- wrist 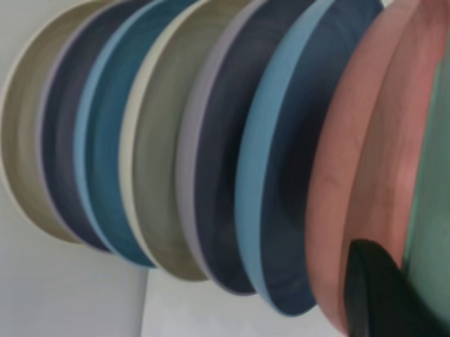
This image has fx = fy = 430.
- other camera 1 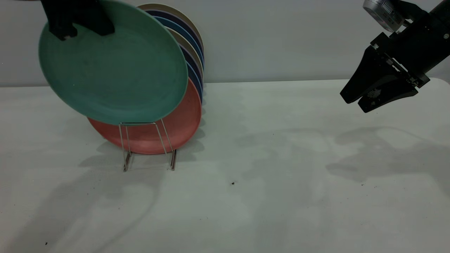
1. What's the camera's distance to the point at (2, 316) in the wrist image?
around 575 mm
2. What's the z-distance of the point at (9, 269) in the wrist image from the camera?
around 580 mm
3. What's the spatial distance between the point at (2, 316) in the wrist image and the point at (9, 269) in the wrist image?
around 63 mm
